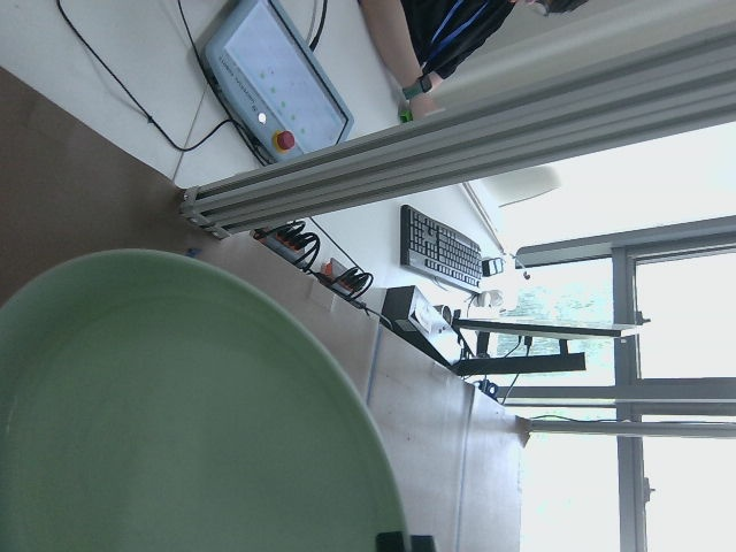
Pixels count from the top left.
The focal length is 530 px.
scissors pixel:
not in frame
pixel of the plate:
(171, 415)
